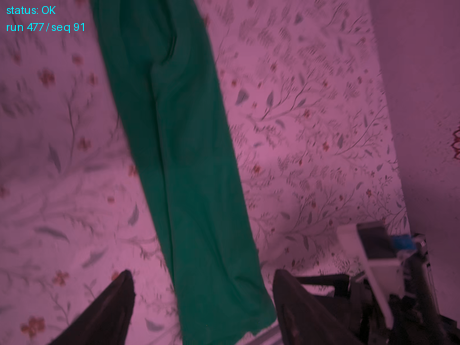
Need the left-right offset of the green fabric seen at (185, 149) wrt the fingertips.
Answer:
Roughly 2.8 centimetres left for the green fabric seen at (185, 149).
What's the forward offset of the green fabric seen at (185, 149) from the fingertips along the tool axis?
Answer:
That'd be 19.6 centimetres.
